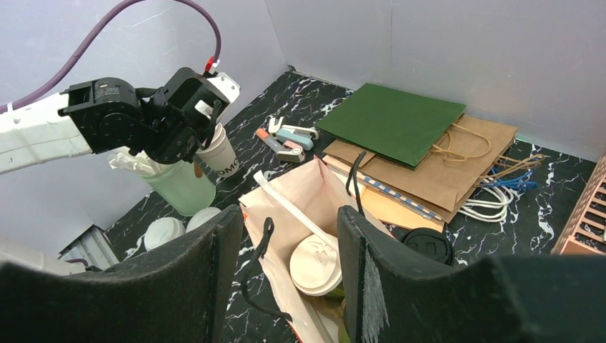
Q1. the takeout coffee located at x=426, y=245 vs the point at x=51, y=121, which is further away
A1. The takeout coffee located at x=426, y=245.

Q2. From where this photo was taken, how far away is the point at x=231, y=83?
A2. About 483 mm.

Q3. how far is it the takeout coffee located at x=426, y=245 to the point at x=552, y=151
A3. About 336 mm.

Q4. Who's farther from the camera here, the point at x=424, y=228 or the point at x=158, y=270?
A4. The point at x=424, y=228.

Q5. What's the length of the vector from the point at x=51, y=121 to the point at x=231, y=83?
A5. About 238 mm.

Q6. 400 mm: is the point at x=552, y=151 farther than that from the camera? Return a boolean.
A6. True

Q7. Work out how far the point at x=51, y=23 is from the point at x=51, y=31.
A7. About 14 mm.

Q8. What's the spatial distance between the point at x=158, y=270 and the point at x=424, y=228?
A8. About 522 mm.

